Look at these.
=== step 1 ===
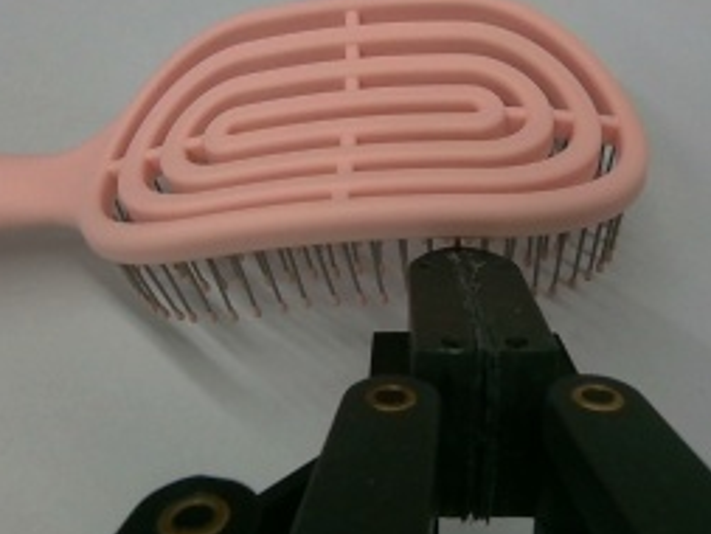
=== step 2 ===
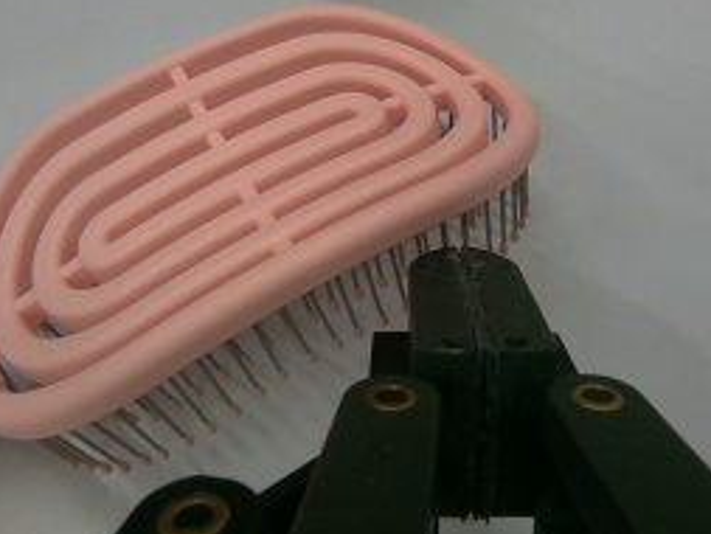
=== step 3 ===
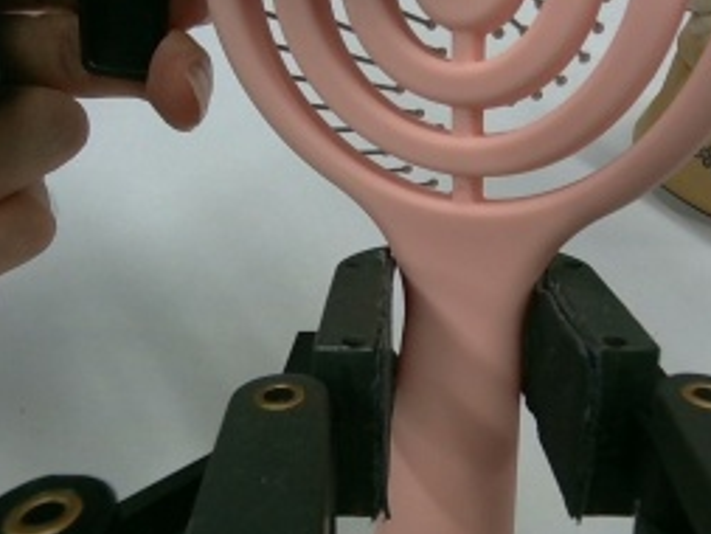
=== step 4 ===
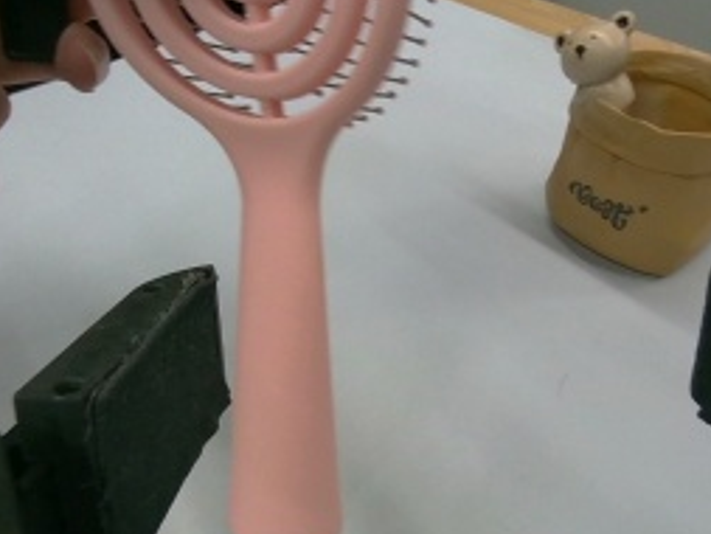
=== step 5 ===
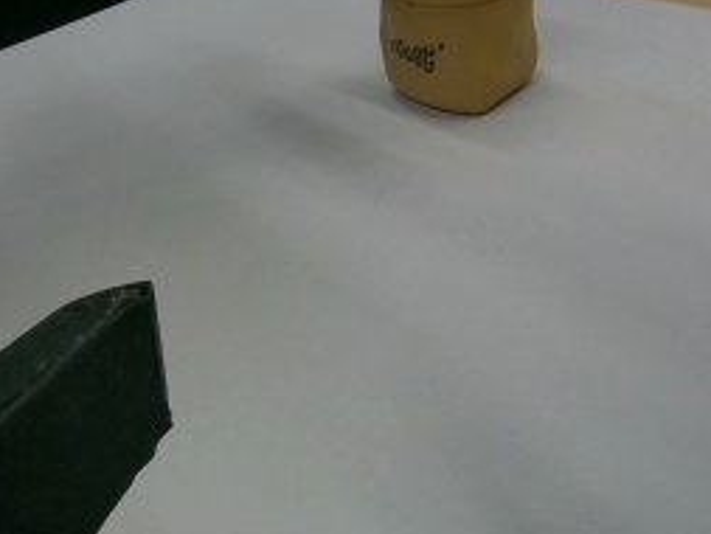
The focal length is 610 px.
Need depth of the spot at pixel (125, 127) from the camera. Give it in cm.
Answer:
39.5
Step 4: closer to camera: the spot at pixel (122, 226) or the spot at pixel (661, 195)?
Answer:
spot at pixel (661, 195)
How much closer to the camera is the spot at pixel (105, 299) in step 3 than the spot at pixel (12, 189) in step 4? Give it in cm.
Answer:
12.8
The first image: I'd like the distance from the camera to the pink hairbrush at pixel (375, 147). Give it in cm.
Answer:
9.3
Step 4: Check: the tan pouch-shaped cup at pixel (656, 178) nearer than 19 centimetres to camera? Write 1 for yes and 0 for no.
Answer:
0
